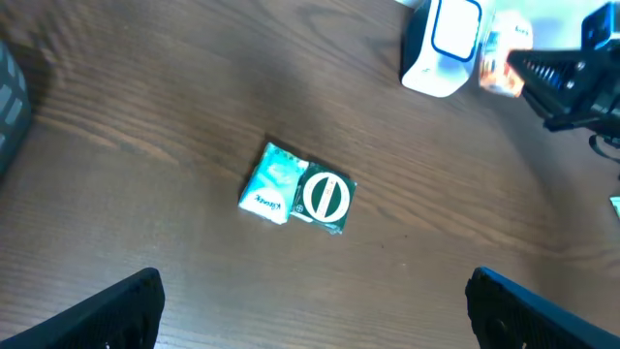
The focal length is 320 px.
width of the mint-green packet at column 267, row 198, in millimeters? 49 millimeters
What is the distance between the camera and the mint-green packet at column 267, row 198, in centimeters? 32.7 centimeters
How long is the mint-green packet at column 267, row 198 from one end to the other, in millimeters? 72 millimeters
